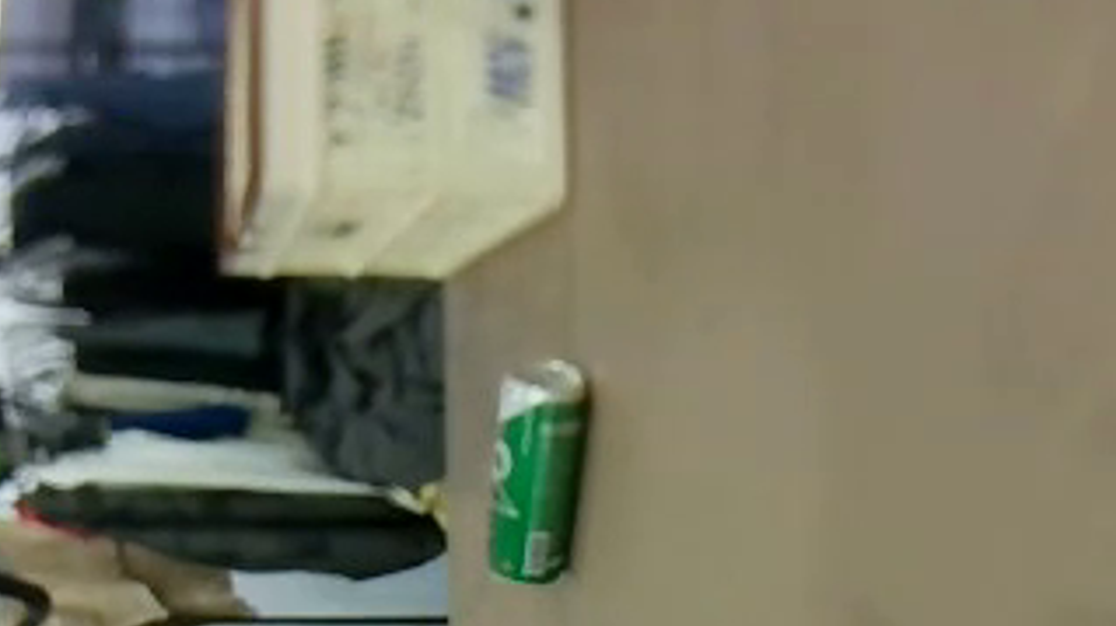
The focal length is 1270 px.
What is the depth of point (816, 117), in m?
0.479
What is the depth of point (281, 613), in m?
2.254
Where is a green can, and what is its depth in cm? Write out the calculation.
Location: (540, 400)
Opposite edges: (526, 583), (548, 360)
Apparent span = √((548 − 526)² + (583 − 360)²) = 224 px
Actual span ≈ 14.4 cm
Depth = focal length × actual span / apparent span = 1270 × 14.4 / 224 = 81.6 cm
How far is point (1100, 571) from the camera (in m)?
0.321
